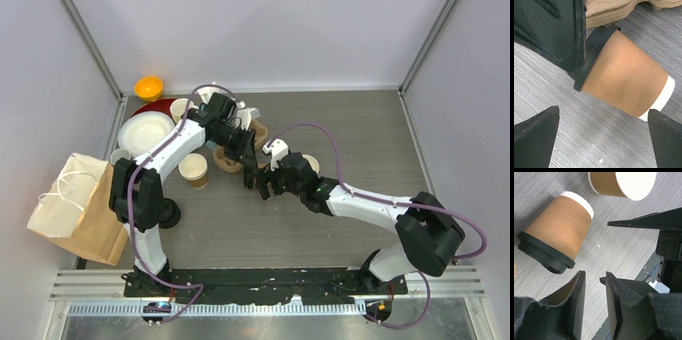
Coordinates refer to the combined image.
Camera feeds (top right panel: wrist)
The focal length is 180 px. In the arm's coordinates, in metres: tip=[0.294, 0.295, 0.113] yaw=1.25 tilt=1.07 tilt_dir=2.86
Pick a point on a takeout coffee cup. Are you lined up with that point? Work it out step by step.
Takeout coffee cup: at (622, 74)
Spot straight below the gripper: (609, 118)
Error right in the picture ≈ 0.019 m
Error up in the picture ≈ 0.039 m
Picture right, in the arm's axes = (cos(yaw), sin(yaw)) = (cos(1.25), sin(1.25)) = (0.315, 0.949)
Picture up, in the arm's axes = (-sin(yaw), cos(yaw)) = (-0.949, 0.315)
Move = error right * picture right + error up * picture up = 0.019 * (0.315, 0.949) + 0.039 * (-0.949, 0.315) = (-0.031, 0.030) m
Goal = tip + move = (0.294, 0.295) + (-0.031, 0.030) = (0.263, 0.325) m
Length of the move = sqrt((-0.031)^2 + 0.030^2) = 0.043 m
Lined up (within 0.02 m)? 0.043 >= 0.02, so no
